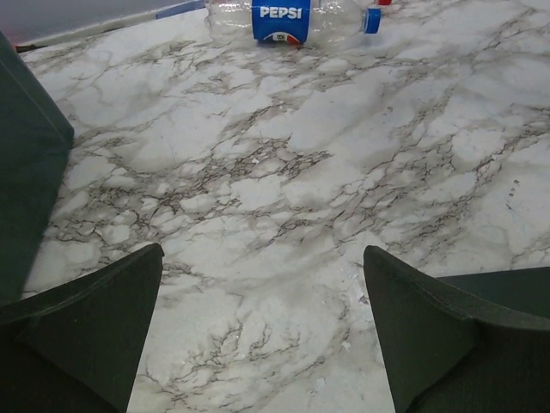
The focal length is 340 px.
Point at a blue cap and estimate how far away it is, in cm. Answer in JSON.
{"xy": [373, 15], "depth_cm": 43.9}
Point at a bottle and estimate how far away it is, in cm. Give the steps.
Position in the image: (296, 21)
Edge pixels: (206, 22), (379, 22)
Apparent size = 379 - 206 = 173 px
Physical size ≈ 24.4 cm
Depth = focal length · physical size / apparent size = 340 · 24.4 / 173 = 48.0 cm
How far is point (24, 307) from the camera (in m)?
0.081
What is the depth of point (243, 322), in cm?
32.3
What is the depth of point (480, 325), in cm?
6.6
